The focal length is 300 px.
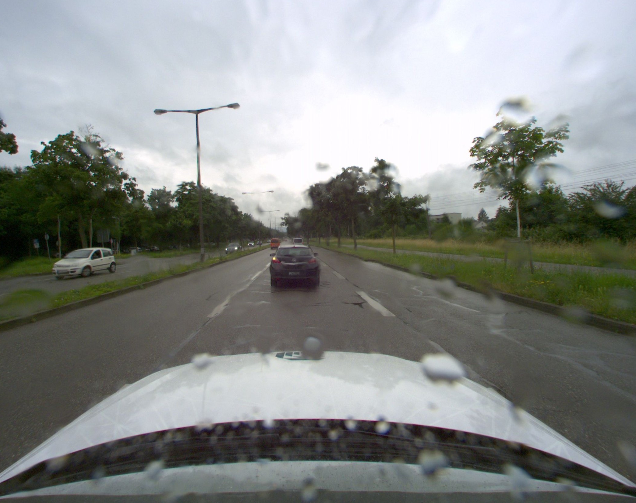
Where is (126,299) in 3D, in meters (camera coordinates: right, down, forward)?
(-5.30, 1.30, 7.81)

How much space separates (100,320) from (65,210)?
909 inches

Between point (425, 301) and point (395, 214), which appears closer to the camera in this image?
point (425, 301)

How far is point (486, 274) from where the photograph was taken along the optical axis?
10056 millimetres

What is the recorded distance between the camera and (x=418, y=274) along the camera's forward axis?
1341 centimetres

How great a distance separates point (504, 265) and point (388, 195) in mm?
10525

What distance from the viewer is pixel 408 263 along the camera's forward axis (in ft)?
52.5

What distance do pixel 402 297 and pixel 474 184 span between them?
5.17 metres

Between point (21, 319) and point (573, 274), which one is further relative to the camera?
point (573, 274)

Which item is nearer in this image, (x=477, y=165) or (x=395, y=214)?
(x=477, y=165)

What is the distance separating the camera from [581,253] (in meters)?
15.5

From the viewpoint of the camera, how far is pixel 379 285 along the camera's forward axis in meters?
10.2

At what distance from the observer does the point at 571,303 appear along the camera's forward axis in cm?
642

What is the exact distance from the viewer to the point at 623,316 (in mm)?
5509

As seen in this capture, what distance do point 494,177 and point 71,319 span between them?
11.6m

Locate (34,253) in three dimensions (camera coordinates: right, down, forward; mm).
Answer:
(-47746, 426, 46009)

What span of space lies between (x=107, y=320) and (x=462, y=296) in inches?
338

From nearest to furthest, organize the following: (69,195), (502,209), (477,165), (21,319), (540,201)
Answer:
1. (21,319)
2. (477,165)
3. (69,195)
4. (540,201)
5. (502,209)

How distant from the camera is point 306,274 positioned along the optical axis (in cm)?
915

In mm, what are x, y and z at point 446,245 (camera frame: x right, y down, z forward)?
(11982, -578, 29013)

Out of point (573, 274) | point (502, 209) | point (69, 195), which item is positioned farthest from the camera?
point (502, 209)

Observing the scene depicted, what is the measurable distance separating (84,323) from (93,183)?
25.2 metres

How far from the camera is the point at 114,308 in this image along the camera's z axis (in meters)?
6.70
